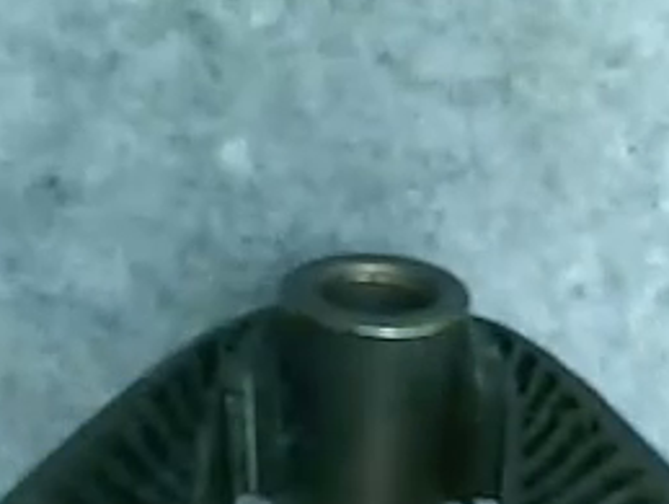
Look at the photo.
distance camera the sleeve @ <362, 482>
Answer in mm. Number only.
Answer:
117
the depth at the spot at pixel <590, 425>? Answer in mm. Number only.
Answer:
108
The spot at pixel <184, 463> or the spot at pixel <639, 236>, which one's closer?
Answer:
spot at pixel <184, 463>
